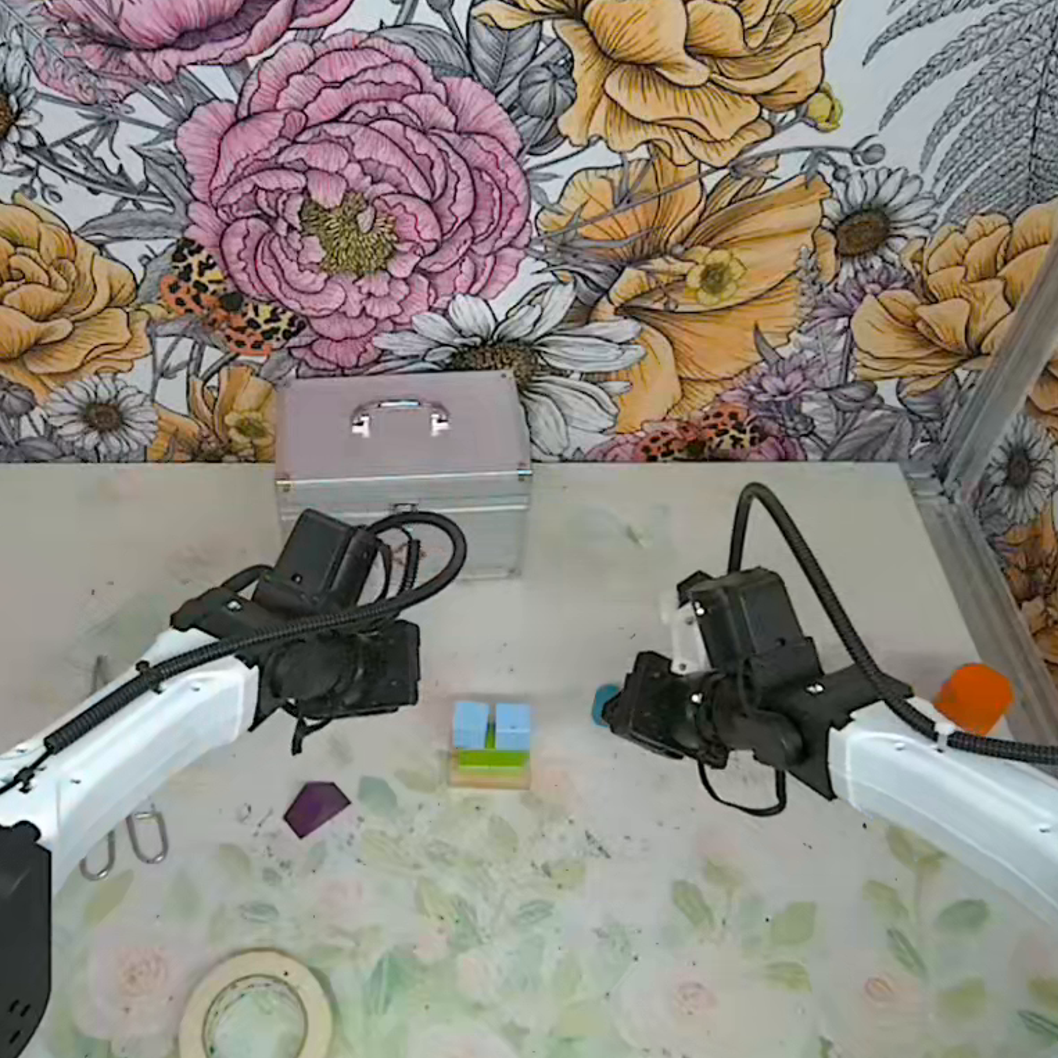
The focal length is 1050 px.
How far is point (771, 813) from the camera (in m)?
0.735
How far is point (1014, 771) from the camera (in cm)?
55.1
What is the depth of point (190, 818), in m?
0.951
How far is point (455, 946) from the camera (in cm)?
88.2
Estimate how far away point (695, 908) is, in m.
0.905
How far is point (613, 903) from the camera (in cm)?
91.0
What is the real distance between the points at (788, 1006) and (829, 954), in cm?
5.8
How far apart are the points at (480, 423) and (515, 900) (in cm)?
45.6
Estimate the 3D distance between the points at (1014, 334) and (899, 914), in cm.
63.2
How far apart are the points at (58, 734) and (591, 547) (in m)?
0.765
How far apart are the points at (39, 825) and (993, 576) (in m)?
1.115
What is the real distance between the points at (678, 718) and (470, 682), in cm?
29.4
